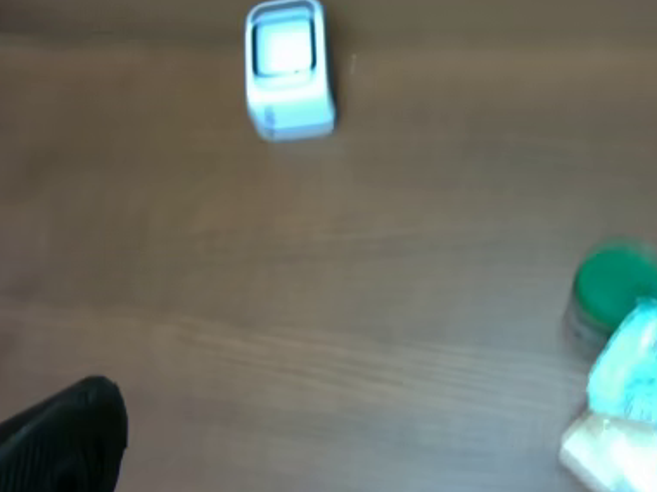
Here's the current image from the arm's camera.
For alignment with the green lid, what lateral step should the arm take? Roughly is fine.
right: 16cm

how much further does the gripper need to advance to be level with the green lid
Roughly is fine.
28cm

